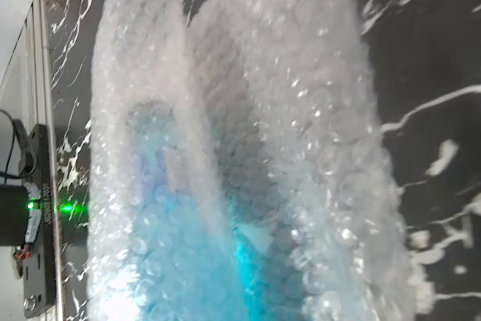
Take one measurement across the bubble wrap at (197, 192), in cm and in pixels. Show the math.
Real size: about 13.2 cm
Edge pixels: (90, 195), (397, 189)
Size in pixels = sqrt((397 - 90)^2 + (195 - 189)^2) = 307 px
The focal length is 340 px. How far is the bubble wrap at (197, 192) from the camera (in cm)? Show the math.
Distance from the camera = focal length * real size / size in pixels = 340 * 13.2 / 307 = 14.6 cm
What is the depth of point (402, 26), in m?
0.12
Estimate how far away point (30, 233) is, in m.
0.36
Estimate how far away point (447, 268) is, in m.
0.11
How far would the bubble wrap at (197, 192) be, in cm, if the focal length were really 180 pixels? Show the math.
Distance from the camera = focal length * real size / size in pixels = 180 * 13.2 / 307 = 7.7 cm
